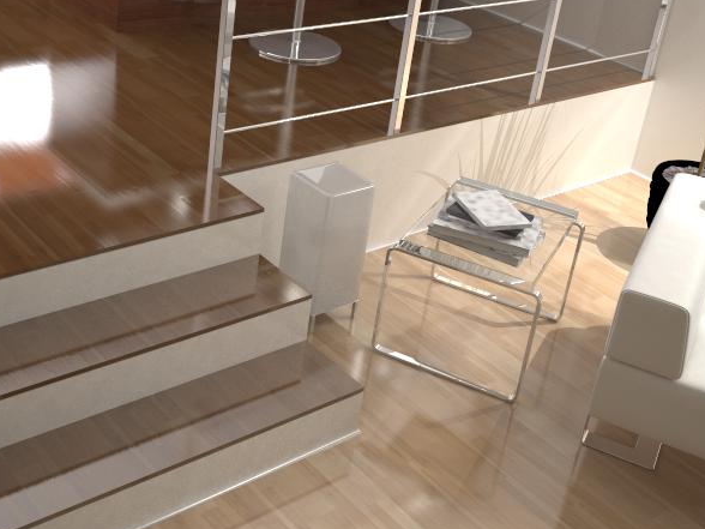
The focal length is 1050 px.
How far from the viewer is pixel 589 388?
3257 mm

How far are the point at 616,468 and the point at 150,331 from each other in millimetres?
1311

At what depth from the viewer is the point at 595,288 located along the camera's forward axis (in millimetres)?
3800

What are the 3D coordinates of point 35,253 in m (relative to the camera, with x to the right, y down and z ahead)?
(-0.80, -0.03, 2.61)

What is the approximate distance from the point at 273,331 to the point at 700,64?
247 centimetres

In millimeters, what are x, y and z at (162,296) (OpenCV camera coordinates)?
(-508, 85, 2803)

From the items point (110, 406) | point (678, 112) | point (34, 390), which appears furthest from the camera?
point (678, 112)

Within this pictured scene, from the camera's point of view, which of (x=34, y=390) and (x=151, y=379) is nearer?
(x=34, y=390)

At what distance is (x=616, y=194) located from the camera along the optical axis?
4541mm

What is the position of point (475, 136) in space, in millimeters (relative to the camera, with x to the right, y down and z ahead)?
(458, -481, 3919)

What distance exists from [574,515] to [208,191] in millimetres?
1323

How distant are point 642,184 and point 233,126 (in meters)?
2.06

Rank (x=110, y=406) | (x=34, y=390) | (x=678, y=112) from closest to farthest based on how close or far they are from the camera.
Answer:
1. (x=34, y=390)
2. (x=110, y=406)
3. (x=678, y=112)

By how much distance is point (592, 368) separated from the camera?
11.0 ft

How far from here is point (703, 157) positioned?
12.7ft

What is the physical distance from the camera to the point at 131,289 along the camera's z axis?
281cm

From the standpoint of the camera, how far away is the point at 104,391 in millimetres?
2570

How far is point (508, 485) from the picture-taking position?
9.26 feet

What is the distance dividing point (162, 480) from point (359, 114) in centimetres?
169

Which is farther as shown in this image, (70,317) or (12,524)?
(70,317)

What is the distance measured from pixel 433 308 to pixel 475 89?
1.05 meters

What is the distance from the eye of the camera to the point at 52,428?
2514 mm

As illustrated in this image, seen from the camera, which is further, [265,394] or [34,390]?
[265,394]
